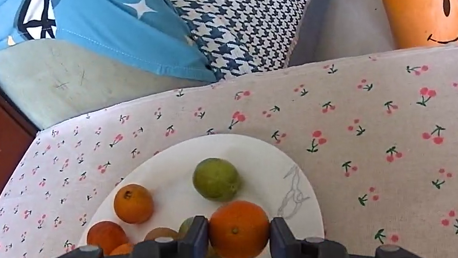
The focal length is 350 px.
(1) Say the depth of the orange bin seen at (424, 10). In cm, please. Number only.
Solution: 52.3
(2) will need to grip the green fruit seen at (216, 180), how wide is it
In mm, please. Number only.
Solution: 33
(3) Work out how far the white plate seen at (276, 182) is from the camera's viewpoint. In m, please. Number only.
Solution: 0.217
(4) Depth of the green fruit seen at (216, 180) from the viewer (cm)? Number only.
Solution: 22.0
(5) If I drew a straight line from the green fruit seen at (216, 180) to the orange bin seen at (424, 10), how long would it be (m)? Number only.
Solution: 0.536
